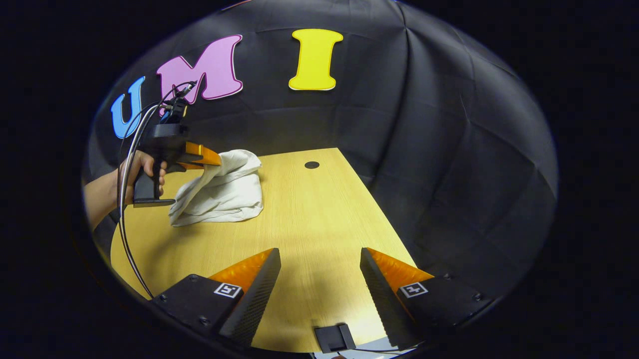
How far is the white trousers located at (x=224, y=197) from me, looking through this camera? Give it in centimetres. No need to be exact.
approximately 41 centimetres
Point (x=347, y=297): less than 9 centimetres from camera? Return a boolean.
false
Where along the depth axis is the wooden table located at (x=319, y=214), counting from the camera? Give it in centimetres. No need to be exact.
approximately 40 centimetres
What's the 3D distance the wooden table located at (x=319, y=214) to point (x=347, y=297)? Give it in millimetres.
approximately 238 millimetres
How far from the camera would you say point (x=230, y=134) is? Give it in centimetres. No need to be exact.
approximately 54 centimetres
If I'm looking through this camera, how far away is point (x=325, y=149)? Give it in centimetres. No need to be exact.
approximately 70 centimetres
